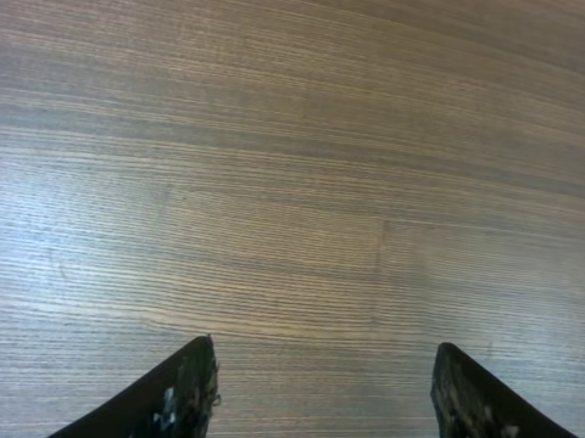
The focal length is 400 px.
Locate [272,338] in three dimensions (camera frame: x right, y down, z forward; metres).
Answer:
(-0.014, 0.086, 0.286)

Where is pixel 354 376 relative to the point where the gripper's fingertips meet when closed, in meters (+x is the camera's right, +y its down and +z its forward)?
(0.038, 0.083, 0.195)

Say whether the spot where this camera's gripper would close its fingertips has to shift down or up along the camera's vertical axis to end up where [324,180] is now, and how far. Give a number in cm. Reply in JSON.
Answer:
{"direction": "up", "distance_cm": 6.4}

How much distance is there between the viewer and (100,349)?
26.8 cm

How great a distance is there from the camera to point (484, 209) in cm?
33.2

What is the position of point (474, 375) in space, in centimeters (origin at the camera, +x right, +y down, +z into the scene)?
(3.5, 3.0, 7.2)

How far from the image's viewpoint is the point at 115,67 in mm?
304

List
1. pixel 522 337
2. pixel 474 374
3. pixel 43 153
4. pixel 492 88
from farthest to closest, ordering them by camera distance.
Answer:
1. pixel 492 88
2. pixel 522 337
3. pixel 43 153
4. pixel 474 374

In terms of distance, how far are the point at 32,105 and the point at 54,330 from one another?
15.5 centimetres

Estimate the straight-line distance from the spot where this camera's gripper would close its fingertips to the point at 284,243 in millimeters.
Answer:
206

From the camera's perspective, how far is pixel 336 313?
0.972 ft

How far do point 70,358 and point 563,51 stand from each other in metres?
0.509

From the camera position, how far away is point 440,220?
0.324 metres

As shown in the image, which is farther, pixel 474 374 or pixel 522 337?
pixel 522 337

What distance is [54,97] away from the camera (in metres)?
0.293

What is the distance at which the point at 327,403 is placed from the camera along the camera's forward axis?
0.283m

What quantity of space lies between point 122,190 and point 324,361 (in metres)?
0.190

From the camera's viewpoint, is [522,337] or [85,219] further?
[522,337]

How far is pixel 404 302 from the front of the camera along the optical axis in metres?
0.306

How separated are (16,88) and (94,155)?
6.9 cm

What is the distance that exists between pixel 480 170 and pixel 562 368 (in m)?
0.185

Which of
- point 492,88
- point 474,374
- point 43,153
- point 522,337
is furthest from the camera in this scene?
point 492,88

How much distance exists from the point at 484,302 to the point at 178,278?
0.799ft

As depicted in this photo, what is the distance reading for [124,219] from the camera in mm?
286

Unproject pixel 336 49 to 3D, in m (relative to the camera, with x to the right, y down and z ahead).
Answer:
(0.039, -0.146, 0.337)

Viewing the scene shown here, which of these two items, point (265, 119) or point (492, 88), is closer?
point (265, 119)

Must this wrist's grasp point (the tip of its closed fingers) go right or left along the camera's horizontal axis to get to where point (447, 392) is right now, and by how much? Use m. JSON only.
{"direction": "right", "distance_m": 0.025}
